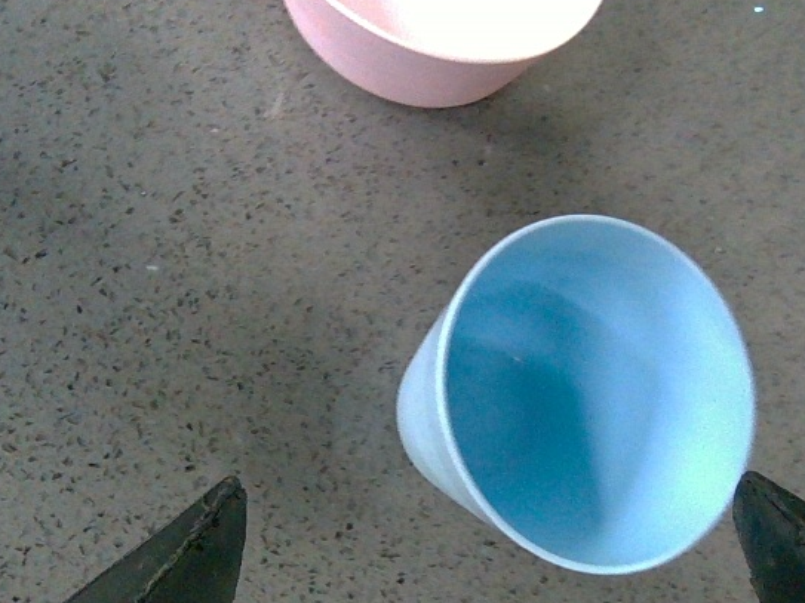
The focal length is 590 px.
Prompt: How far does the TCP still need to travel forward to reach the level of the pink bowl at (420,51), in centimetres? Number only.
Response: 11.4

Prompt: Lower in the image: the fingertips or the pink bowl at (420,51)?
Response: the fingertips

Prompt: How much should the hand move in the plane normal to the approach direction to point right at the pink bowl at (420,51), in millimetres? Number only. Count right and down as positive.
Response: [-14, -62]

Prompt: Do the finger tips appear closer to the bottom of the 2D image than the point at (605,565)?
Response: no

